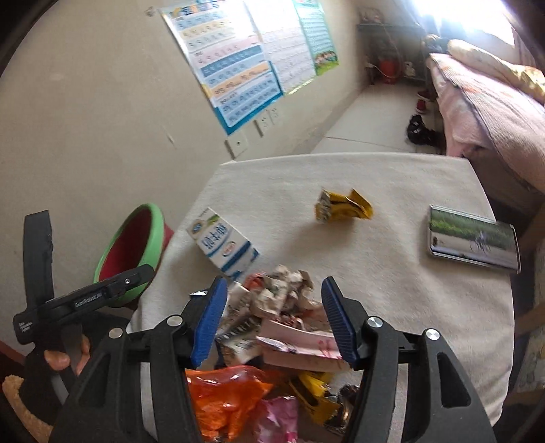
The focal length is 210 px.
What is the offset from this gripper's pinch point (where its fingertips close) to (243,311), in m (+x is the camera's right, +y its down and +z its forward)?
(-0.028, 0.039, 0.054)

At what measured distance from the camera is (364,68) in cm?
150.5

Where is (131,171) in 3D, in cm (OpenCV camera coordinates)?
(-40.8, -17.0, 49.0)

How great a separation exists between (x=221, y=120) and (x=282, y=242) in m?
0.60

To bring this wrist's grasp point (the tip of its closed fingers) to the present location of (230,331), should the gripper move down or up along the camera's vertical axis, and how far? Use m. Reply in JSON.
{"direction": "down", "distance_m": 0.060}

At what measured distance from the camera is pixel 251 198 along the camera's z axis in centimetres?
35.3

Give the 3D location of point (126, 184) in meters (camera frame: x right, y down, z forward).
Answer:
(-0.423, -0.131, 0.489)

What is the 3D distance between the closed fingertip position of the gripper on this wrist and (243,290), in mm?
61

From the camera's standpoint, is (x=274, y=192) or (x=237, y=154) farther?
(x=237, y=154)

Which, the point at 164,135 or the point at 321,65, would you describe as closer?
the point at 164,135

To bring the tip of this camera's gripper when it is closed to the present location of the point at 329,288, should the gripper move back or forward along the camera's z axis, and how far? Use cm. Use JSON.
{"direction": "back", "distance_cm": 2.8}

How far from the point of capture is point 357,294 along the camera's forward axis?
0.20 meters

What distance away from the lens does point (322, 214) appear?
268 millimetres

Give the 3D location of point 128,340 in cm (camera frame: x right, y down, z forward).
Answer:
(-5.7, 4.4, 6.0)

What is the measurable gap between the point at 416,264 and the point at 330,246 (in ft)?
0.35

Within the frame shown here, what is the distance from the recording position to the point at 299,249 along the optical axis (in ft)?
0.86

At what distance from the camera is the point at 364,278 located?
211mm

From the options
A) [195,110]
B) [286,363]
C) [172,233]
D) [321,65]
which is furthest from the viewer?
[321,65]

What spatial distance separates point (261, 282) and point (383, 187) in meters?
0.22

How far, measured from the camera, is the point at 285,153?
1011mm

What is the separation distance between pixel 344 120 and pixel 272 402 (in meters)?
1.57

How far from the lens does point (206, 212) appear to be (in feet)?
1.00

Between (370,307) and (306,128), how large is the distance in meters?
1.11

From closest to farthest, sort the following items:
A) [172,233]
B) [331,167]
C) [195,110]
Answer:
1. [331,167]
2. [172,233]
3. [195,110]

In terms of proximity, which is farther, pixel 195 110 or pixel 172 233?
pixel 195 110

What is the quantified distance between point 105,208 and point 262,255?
1.656ft

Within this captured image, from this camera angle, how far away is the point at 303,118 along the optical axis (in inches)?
40.71
